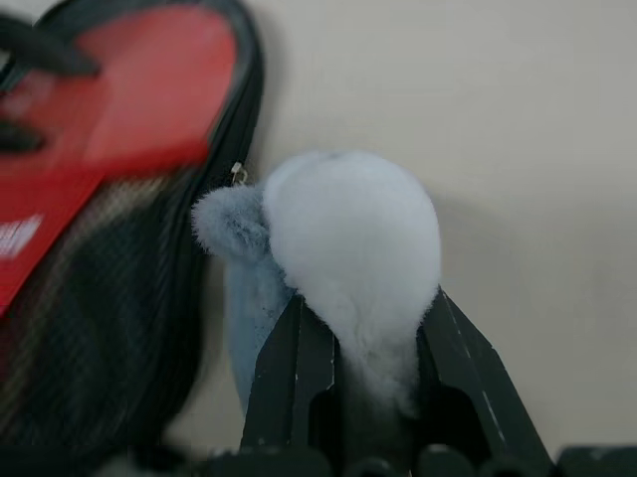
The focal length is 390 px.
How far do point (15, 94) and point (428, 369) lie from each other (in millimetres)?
271

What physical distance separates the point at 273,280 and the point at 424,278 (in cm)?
3.5

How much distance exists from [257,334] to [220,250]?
0.075 feet

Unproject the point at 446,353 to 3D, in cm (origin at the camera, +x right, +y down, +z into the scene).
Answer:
(2.1, 1.8, 6.2)

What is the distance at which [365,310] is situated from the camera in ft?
0.216

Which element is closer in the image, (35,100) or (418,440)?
(418,440)

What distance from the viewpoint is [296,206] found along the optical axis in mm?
74

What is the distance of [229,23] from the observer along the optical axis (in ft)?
0.646

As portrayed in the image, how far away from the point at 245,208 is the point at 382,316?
0.156 ft

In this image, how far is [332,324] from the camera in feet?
0.216

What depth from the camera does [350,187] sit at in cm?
7.2

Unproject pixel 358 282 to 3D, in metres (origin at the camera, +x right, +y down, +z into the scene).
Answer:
(0.008, 0.008, 0.067)

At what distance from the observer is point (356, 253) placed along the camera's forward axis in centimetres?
6.8

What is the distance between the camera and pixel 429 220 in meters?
0.074

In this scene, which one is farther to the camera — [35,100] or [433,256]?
[35,100]

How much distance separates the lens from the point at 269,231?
8.7cm

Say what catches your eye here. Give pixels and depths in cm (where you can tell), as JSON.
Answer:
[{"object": "beige table", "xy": [478, 120]}, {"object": "pale grey fluffy pompom", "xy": [348, 242], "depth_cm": 6.8}, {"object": "small metal ring", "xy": [239, 174]}, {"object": "case", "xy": [120, 247]}]

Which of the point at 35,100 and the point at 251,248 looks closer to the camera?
the point at 251,248
